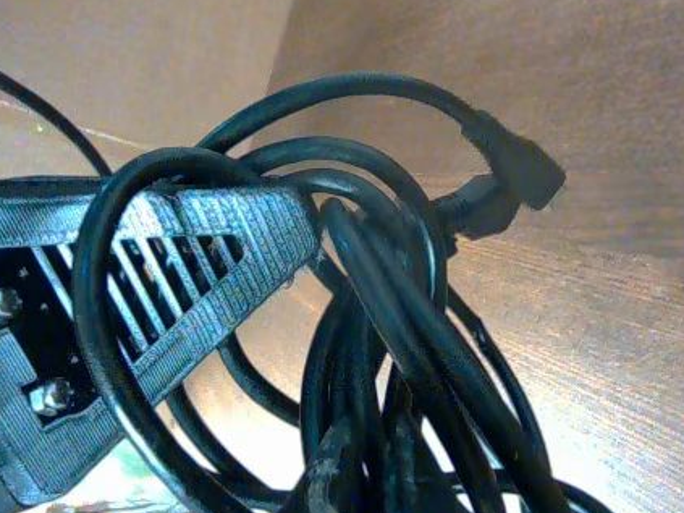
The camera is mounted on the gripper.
Q: Please verify whether the lens is less than 10 centimetres from point (571, 416). (Y/N)
A: N.
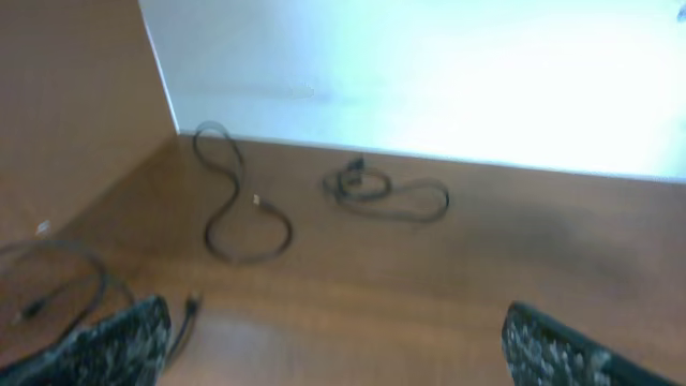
Q: Please verify whether the lens is less than 100 centimetres from point (28, 146). (Y/N)
A: Y.
